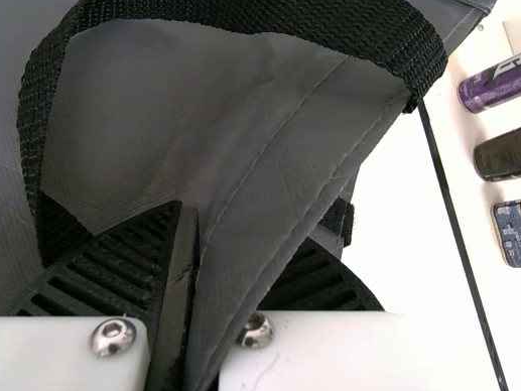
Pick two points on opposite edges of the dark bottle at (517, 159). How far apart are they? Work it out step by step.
Real size ~ 6.3 cm
Edge pixels: (512, 131), (520, 176)
Apparent size = sqrt((520 - 512)**2 + (176 - 131)**2) = 46 px
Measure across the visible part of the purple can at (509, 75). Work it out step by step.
Real size ~ 5.3 cm
Edge pixels: (503, 62), (519, 95)
Apparent size = sqrt((519 - 503)**2 + (95 - 62)**2) = 37 px
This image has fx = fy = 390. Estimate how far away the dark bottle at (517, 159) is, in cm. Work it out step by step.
Distance from the camera = focal length * real size / apparent size = 390 * 6.3 / 46 = 53.4 cm
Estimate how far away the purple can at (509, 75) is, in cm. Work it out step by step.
Distance from the camera = focal length * real size / apparent size = 390 * 5.3 / 37 = 55.9 cm
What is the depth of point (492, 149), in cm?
56.8
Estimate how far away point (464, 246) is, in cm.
52.8
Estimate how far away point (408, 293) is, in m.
0.462
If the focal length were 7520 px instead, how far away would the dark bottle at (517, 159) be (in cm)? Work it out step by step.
Distance from the camera = focal length * real size / apparent size = 7520 * 6.3 / 46 = 1029.9 cm
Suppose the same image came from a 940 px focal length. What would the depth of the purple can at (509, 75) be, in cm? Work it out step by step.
Distance from the camera = focal length * real size / apparent size = 940 * 5.3 / 37 = 134.6 cm
